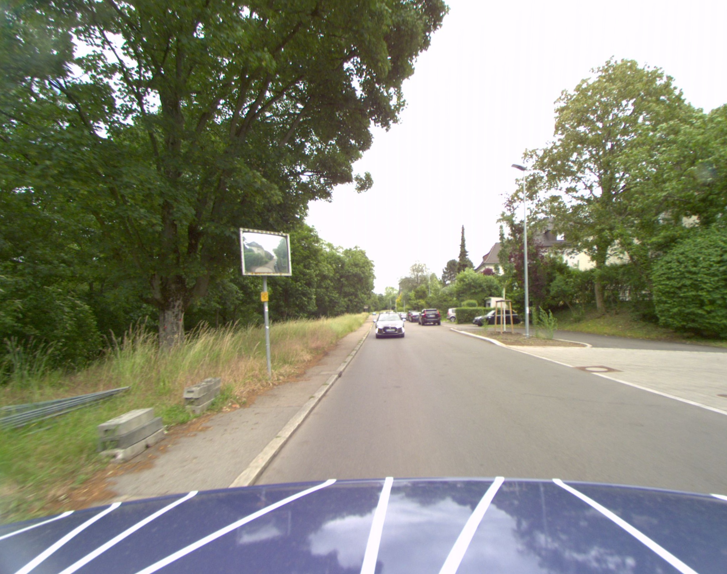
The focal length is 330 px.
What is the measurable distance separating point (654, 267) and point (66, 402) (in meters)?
19.2

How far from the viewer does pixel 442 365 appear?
31.1ft

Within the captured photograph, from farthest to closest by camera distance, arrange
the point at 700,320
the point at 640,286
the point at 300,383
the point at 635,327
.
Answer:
the point at 640,286
the point at 635,327
the point at 700,320
the point at 300,383

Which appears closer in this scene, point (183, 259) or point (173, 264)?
point (173, 264)

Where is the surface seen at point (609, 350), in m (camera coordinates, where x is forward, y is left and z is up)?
(10.03, -8.15, -2.10)

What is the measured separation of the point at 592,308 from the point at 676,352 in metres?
11.4

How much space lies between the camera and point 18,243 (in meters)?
15.0

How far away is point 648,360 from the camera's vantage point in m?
8.10

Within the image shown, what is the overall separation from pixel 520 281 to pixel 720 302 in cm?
1519

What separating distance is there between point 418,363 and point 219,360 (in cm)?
565

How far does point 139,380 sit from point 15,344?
736 cm

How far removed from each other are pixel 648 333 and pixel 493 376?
33.6 ft

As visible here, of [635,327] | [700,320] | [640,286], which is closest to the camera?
[700,320]

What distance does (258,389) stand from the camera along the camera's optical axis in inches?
260

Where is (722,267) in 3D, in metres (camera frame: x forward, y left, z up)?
(9.16, -10.96, 0.62)

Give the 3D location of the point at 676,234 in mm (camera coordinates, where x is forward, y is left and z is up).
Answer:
(10836, -11051, 1847)

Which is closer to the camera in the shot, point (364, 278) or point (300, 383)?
point (300, 383)

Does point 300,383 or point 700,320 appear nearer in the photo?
point 300,383

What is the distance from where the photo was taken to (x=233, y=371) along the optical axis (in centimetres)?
680

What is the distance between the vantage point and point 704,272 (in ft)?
30.9

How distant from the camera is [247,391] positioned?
640 cm

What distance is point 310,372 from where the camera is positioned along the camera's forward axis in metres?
8.96

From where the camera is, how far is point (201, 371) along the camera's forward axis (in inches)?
244
